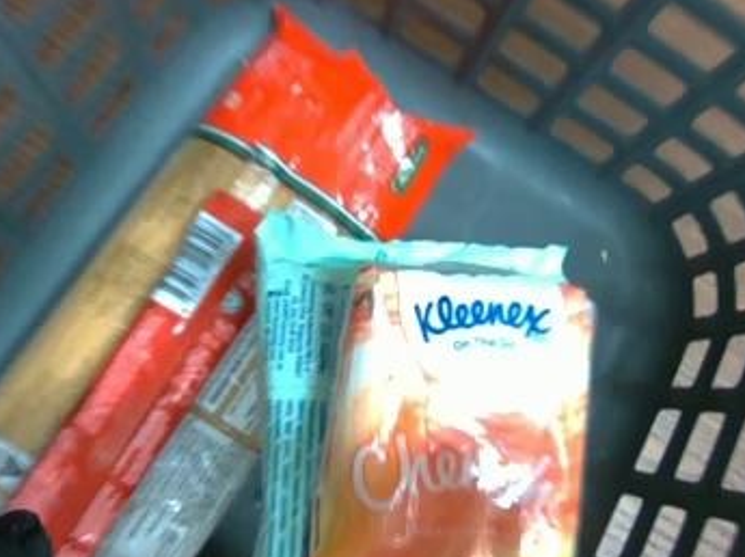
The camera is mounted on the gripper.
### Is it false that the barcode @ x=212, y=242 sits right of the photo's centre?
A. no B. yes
B

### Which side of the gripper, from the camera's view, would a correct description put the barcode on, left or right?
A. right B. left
B

